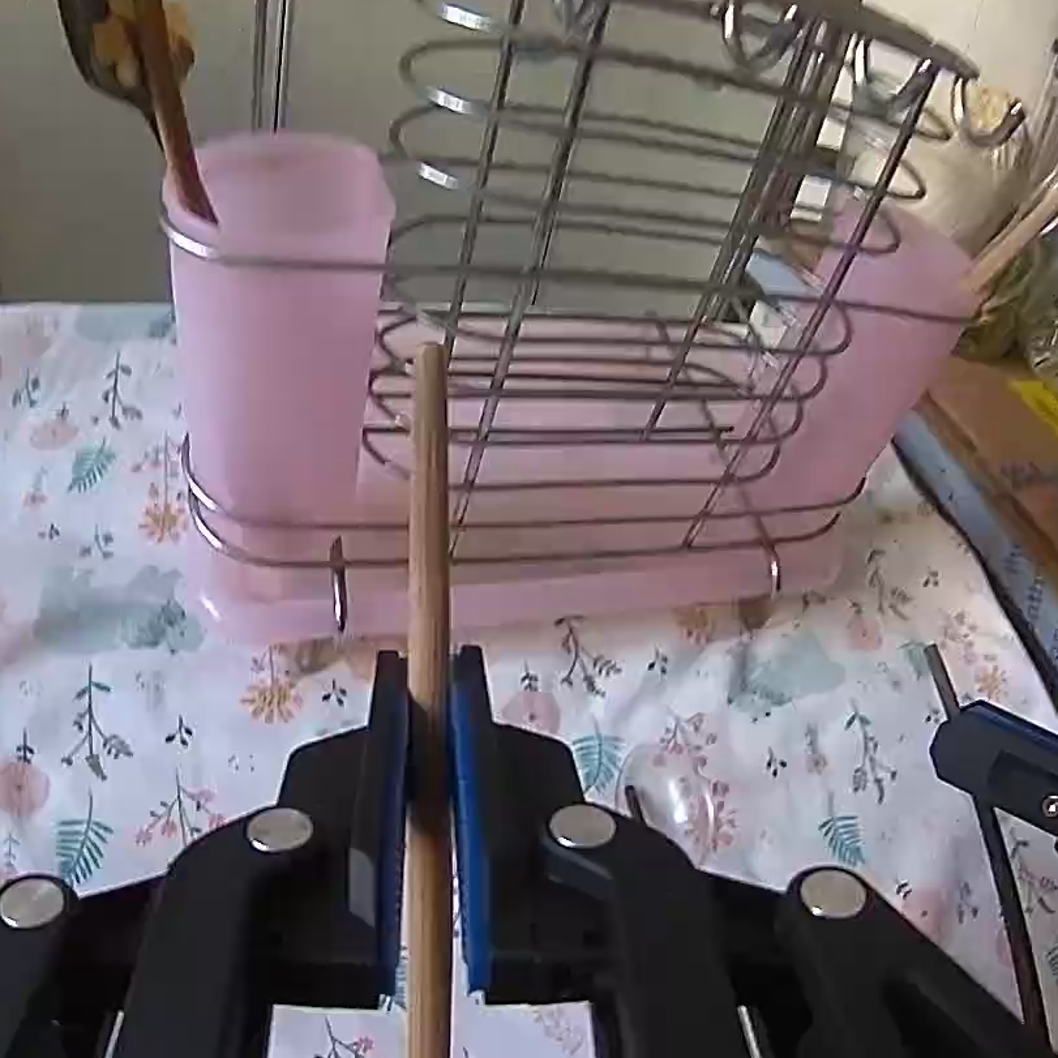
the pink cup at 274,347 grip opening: 0.055 meters
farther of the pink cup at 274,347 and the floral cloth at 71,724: the floral cloth
